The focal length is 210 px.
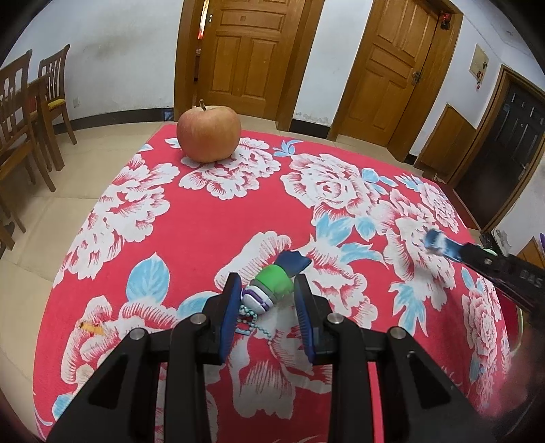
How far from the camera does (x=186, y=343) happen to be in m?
0.062

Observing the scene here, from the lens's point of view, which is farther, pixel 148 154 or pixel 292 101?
pixel 292 101

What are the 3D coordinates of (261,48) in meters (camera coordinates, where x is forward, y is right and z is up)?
(1.265, -0.075, 1.450)

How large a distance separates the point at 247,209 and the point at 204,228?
4.2 cm

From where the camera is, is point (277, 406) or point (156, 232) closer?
point (277, 406)

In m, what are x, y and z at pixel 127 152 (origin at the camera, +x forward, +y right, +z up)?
(1.119, -0.965, 0.498)

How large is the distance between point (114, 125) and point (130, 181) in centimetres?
191.7

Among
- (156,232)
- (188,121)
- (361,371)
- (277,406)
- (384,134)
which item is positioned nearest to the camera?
(361,371)

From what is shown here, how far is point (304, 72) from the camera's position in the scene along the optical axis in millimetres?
1254

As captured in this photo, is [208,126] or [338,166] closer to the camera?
[208,126]

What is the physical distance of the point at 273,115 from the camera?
1.699 metres

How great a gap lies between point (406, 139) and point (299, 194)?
226.6 cm

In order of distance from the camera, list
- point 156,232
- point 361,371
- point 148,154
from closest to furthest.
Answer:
1. point 361,371
2. point 156,232
3. point 148,154

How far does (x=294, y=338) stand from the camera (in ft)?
0.383

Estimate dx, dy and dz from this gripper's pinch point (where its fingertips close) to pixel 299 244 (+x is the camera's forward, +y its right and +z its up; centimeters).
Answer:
(3.7, 2.4, 1.9)

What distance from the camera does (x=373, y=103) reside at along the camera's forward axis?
5.364ft

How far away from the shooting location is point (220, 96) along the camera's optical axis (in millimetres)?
1614

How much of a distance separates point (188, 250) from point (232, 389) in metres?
0.099

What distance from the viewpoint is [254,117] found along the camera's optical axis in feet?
5.677

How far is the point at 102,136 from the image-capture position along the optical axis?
4.008 ft

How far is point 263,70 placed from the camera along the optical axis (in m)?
1.411

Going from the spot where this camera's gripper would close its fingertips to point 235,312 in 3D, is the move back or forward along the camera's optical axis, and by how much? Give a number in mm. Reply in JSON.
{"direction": "back", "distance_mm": 34}

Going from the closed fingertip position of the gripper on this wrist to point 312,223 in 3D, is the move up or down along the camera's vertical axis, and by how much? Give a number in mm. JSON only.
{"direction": "up", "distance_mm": 37}

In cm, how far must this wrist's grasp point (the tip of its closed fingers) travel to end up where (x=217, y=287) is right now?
3.5

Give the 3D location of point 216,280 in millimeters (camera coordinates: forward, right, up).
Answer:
(133, -36, -36)

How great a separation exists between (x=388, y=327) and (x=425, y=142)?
2.464 metres

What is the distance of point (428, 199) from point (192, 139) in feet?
1.212
